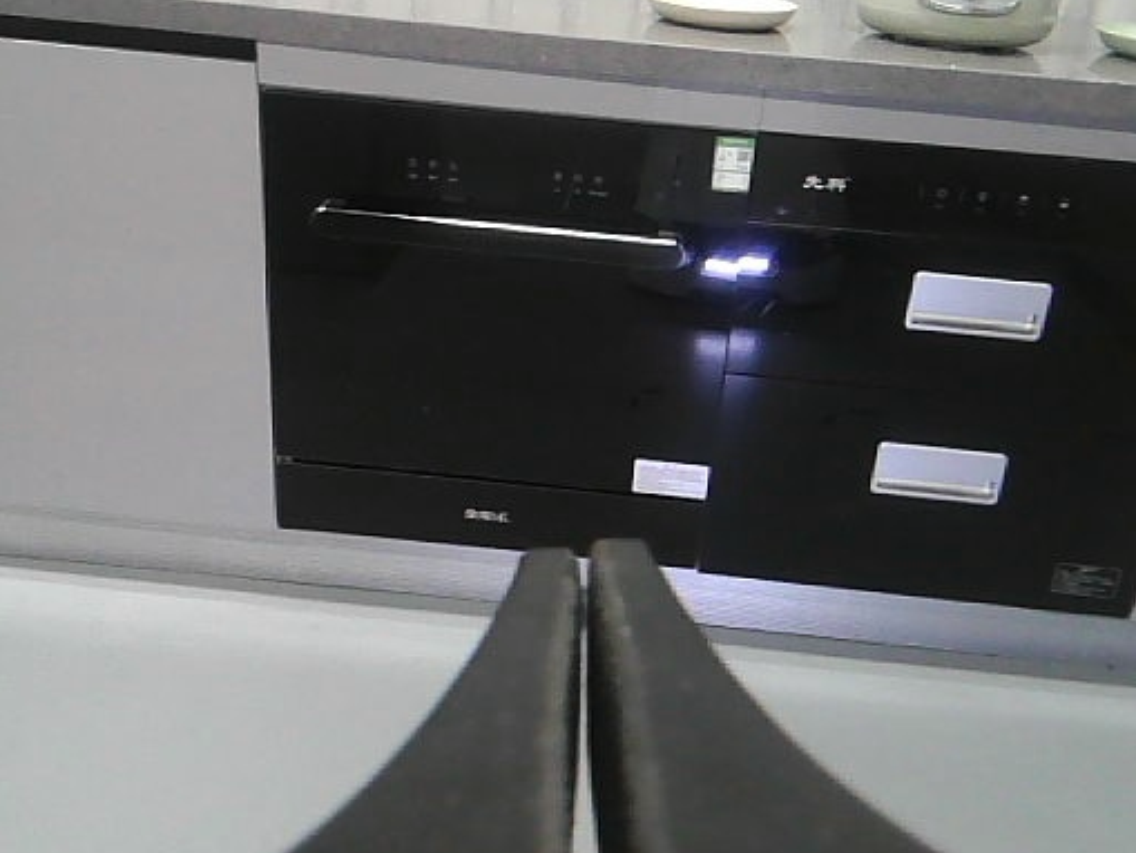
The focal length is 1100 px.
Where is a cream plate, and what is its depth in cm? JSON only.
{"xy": [726, 10], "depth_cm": 133.8}
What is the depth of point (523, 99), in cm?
128.1
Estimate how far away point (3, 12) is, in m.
1.28
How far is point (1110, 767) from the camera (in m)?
1.40
